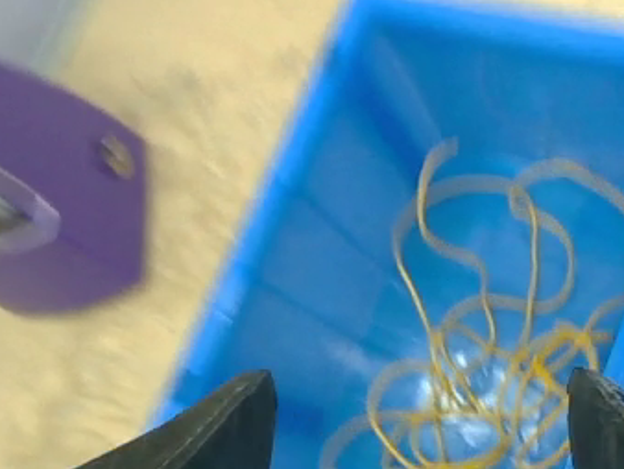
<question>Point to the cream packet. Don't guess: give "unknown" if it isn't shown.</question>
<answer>unknown</answer>
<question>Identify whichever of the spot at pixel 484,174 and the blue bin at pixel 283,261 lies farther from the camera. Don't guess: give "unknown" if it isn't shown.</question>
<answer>The spot at pixel 484,174</answer>
